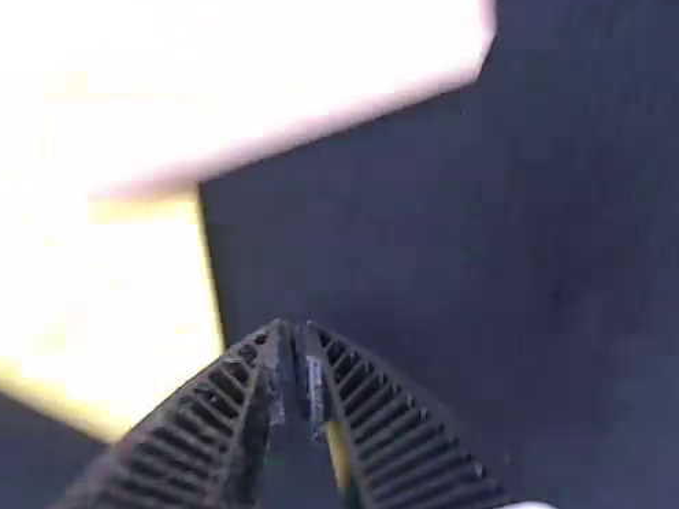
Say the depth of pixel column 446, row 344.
16.8cm
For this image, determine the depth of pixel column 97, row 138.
13.0cm
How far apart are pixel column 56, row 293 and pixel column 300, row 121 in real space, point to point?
6.6cm
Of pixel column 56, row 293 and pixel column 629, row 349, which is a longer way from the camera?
pixel column 629, row 349
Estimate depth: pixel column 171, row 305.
14.6cm
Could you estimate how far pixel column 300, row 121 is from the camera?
13.8cm
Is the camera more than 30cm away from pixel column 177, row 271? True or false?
false
